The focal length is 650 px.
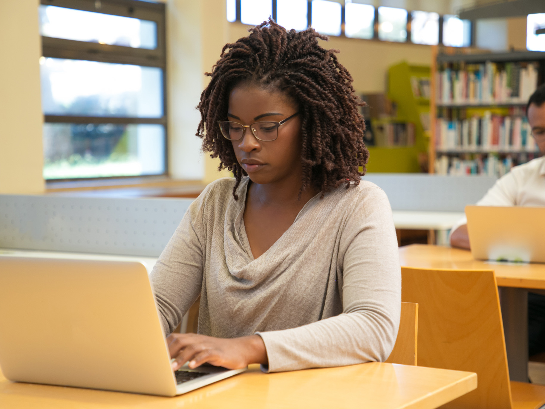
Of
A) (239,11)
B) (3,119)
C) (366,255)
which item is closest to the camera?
(366,255)

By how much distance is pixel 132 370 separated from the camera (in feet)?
2.95

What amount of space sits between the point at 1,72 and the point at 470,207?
271 cm

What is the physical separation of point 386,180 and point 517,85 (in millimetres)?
1710

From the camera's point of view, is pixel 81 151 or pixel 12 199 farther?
pixel 81 151

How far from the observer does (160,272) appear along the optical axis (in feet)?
4.24

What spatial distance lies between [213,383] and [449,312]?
793 millimetres

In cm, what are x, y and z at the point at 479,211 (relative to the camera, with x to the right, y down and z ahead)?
(71, 2, 223)

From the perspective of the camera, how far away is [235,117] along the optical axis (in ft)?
4.06

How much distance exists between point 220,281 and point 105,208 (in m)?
1.56

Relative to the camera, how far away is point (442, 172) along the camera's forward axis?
5.61m

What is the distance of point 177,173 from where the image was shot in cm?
536

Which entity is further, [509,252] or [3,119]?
[3,119]

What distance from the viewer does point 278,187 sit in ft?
4.31

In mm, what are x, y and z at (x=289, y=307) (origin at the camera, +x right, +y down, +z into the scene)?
(32, 189, 1191)

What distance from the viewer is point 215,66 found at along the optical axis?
1.33m

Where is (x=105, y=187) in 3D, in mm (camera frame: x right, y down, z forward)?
(-1197, -121, 4663)

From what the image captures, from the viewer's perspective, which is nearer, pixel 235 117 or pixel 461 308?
pixel 235 117

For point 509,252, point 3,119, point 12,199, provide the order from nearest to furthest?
point 509,252 → point 12,199 → point 3,119

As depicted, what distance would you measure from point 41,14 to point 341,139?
3.85 meters

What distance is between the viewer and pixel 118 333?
2.91 feet

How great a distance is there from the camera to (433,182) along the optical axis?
13.4 ft

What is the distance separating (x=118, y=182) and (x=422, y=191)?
2339mm
